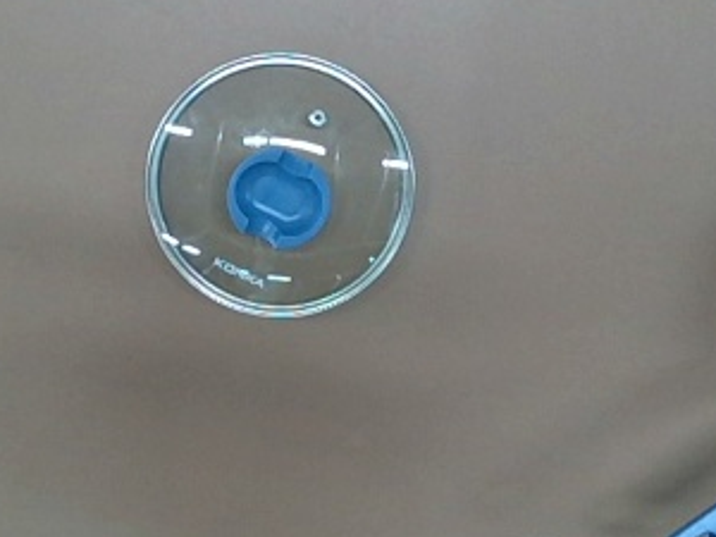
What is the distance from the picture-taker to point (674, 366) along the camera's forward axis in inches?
25.46

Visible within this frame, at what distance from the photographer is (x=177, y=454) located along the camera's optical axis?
63.5 centimetres

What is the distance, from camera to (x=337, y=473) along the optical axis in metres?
0.647

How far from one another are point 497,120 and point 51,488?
1.280 feet

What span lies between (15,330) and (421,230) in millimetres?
277

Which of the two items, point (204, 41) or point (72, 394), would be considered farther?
point (72, 394)

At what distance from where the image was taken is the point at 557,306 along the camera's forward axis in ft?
2.067

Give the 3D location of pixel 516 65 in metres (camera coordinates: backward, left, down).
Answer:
(-0.589, -0.100, -0.130)

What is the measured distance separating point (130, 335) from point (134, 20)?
0.206 metres

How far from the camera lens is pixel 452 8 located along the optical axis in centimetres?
57.6

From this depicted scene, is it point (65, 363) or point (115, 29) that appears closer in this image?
point (115, 29)

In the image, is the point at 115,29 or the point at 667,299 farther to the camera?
the point at 667,299

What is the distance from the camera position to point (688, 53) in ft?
1.953

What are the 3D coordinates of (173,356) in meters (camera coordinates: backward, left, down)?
(-0.618, 0.124, 0.058)

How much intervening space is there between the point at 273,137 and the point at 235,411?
7.40 inches

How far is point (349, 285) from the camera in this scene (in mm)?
613

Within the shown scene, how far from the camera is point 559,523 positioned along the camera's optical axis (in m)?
0.669
